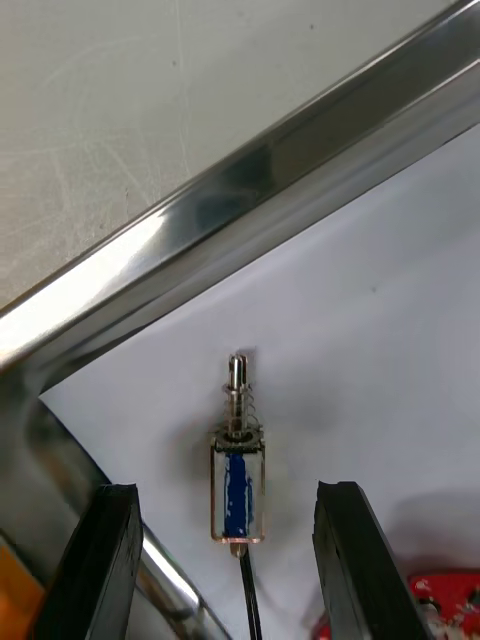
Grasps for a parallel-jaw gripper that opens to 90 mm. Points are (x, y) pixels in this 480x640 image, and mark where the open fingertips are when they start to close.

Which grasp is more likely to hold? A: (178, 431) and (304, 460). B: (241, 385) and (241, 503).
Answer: A

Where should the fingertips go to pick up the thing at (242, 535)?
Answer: [[175, 437], [299, 441]]

